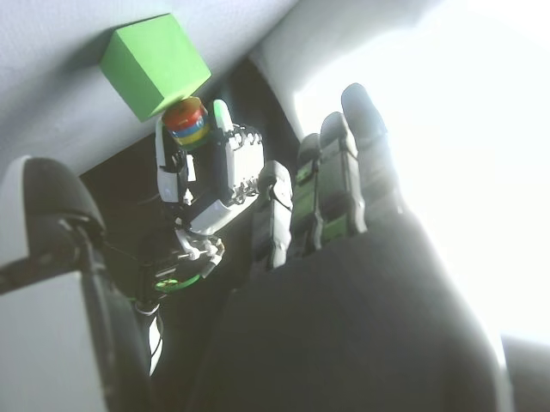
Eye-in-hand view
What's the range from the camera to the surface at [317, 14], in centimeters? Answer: 44.8 centimeters
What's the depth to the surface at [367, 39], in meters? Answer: 0.435 meters
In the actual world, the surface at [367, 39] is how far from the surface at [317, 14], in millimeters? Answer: 91 millimeters
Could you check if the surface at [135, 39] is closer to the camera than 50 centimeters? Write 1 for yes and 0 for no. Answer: 1
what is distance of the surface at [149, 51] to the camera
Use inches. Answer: 8.8 inches
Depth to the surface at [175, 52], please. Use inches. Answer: 9.4 inches
